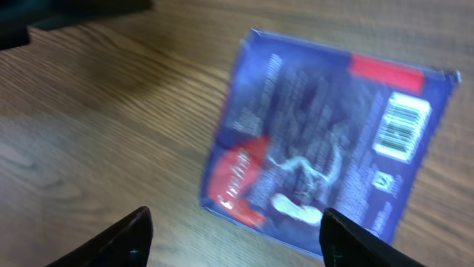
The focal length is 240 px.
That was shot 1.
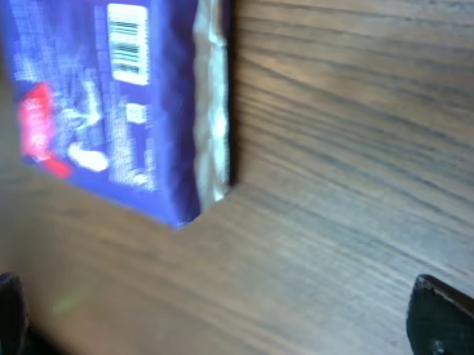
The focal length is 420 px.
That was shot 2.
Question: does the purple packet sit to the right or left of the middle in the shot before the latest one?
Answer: Right

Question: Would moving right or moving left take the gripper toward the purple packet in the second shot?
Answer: Left

